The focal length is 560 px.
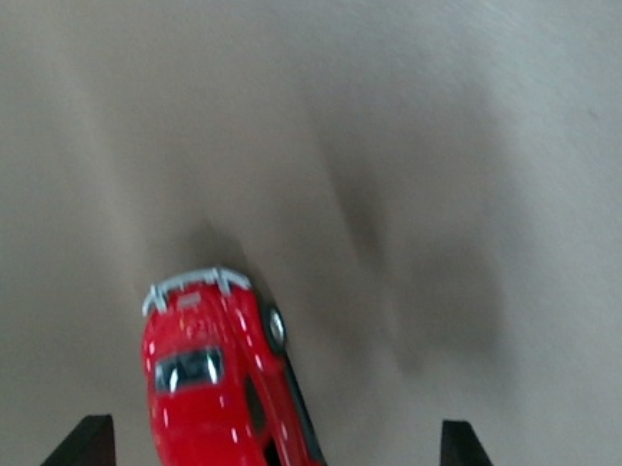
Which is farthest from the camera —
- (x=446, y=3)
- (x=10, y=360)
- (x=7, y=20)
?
(x=10, y=360)

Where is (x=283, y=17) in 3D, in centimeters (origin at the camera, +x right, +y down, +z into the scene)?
(-0.8, -6.6, 17.1)

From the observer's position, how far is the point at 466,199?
17.4 centimetres

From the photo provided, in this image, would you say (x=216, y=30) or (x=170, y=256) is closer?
(x=216, y=30)

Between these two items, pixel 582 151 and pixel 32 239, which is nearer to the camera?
pixel 582 151

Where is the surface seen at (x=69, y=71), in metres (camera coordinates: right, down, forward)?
(-0.081, -0.054, 0.186)

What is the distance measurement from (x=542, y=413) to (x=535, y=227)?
0.065 metres

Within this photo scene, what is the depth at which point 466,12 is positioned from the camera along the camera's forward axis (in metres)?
0.161

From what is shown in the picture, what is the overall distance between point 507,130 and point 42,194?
0.525 feet

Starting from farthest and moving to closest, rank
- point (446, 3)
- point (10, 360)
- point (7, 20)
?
point (10, 360) → point (7, 20) → point (446, 3)

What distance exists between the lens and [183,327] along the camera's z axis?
18.1 cm

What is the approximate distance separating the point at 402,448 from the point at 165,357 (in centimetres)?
9.1

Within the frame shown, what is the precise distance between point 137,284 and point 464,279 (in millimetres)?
115

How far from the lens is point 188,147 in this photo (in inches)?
7.33

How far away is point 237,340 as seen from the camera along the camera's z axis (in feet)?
0.583

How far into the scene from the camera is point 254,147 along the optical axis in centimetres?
18.2

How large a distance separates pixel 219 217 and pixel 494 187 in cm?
9.1

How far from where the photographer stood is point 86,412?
0.219 metres

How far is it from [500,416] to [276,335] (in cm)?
8.2

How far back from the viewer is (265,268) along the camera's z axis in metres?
0.193

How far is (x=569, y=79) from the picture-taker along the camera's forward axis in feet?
0.528

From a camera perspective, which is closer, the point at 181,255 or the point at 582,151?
the point at 582,151

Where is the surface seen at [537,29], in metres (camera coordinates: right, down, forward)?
(0.066, -0.059, 0.159)
